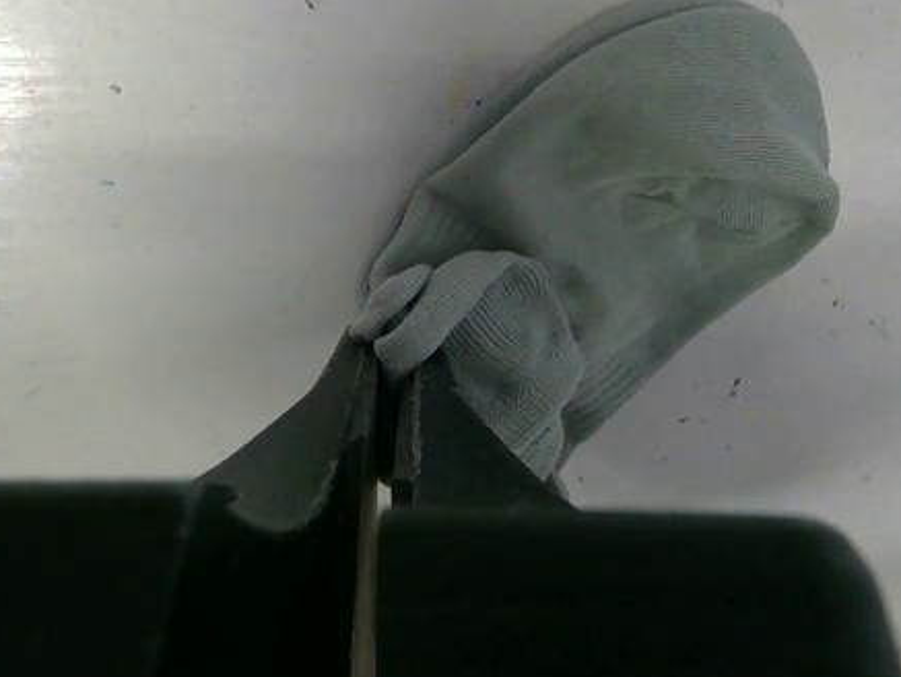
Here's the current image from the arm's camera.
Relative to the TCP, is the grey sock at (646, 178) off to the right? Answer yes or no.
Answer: yes
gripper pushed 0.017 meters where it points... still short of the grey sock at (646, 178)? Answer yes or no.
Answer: yes
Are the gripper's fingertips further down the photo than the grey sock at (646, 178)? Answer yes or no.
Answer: yes
